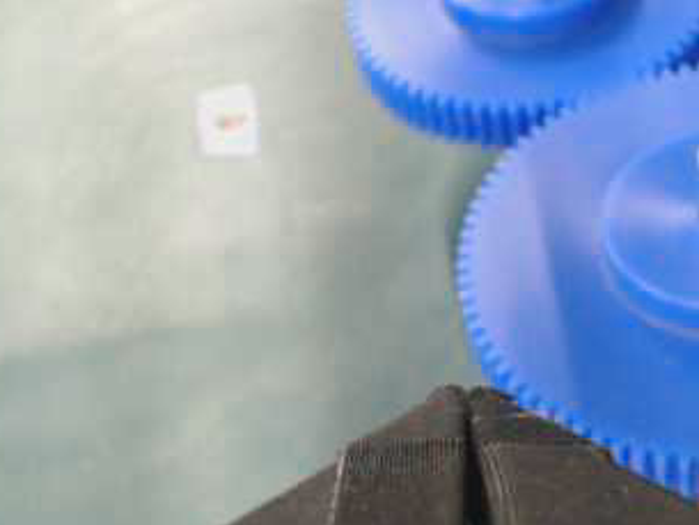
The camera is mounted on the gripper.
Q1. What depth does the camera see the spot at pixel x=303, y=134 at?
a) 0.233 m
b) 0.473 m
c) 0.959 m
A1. b

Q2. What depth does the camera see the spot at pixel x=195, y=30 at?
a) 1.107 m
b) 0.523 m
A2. b

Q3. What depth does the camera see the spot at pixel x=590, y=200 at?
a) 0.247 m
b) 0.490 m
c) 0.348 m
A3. c

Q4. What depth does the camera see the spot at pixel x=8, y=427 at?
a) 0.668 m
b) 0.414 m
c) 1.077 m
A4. b

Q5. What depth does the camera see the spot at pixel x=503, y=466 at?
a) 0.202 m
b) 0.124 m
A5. b

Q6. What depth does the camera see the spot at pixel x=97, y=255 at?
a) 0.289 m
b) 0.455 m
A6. b

